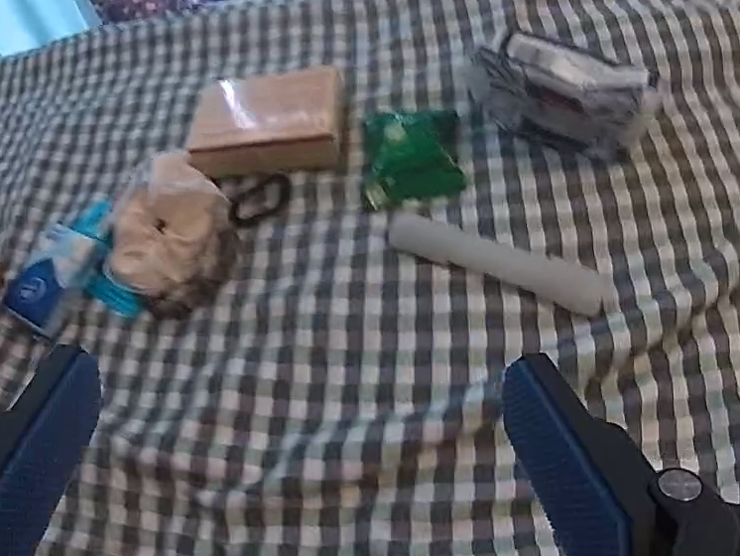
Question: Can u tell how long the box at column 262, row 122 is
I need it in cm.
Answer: about 11 cm

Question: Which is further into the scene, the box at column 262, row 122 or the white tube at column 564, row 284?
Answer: the box

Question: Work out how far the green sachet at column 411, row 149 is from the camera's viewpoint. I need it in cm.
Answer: about 37 cm

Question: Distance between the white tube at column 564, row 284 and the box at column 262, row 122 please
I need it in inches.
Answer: about 9 in

